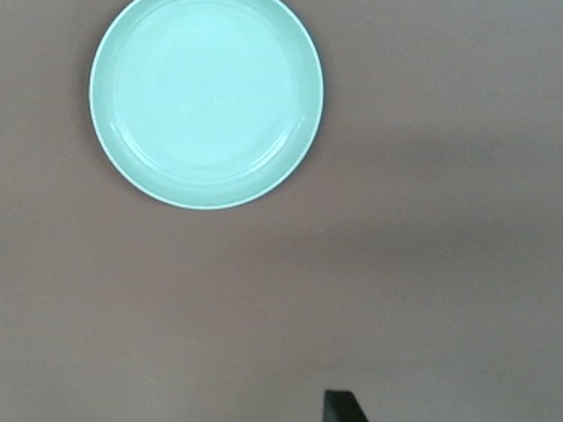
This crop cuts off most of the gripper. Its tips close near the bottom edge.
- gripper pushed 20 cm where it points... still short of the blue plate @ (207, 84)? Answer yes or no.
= Yes.
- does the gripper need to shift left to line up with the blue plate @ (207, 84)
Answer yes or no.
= No.
